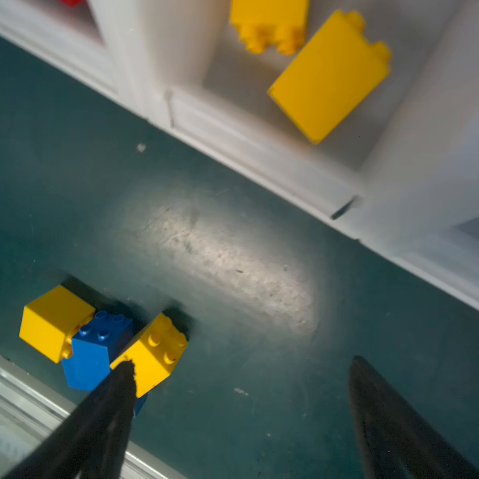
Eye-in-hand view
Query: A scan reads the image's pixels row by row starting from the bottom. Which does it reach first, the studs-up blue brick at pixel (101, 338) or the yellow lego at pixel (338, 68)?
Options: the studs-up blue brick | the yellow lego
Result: the studs-up blue brick
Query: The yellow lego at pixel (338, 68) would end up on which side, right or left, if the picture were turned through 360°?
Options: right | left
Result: right
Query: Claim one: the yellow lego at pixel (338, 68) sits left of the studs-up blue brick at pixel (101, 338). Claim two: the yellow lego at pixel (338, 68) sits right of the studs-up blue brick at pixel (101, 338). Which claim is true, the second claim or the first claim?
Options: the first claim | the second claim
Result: the second claim
